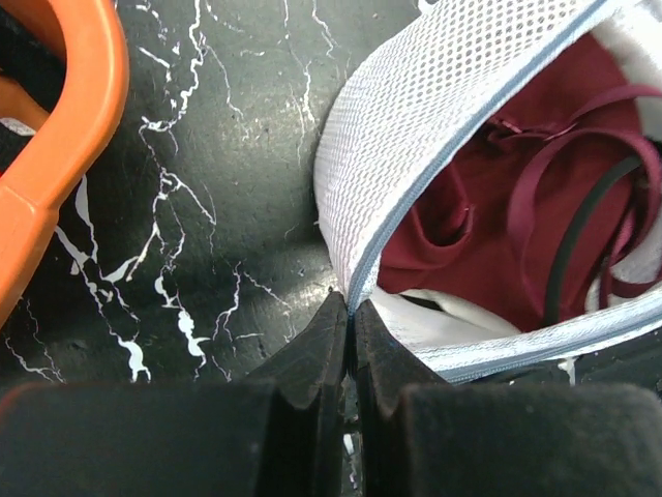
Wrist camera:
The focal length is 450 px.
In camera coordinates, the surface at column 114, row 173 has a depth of 25.1 centimetres.
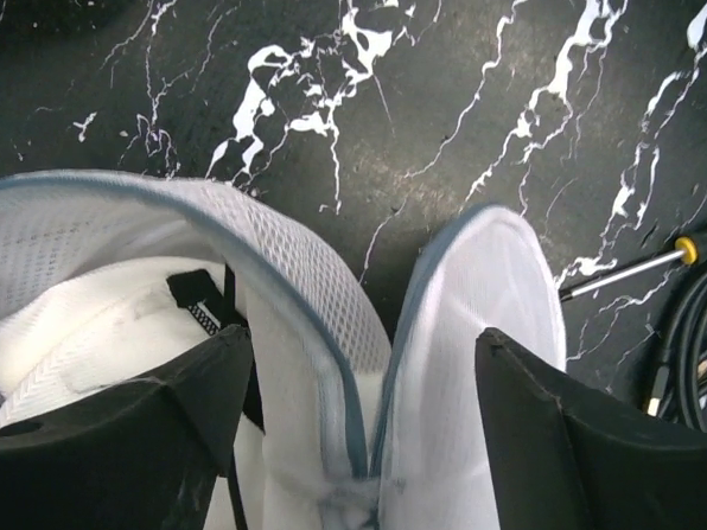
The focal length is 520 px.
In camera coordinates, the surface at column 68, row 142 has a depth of 27.0 centimetres.
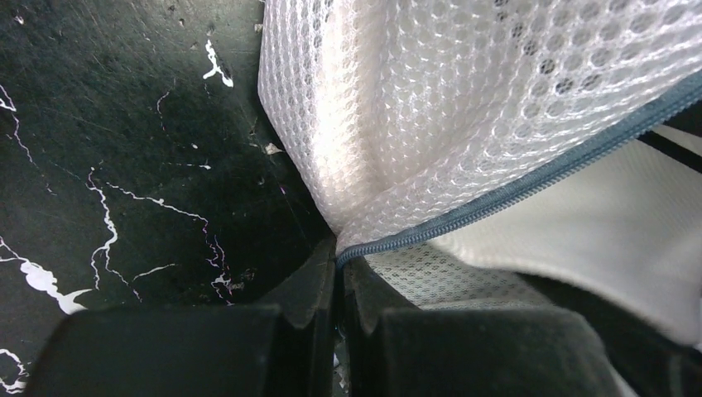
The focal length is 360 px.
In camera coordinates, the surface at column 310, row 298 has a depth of 8.4 centimetres.
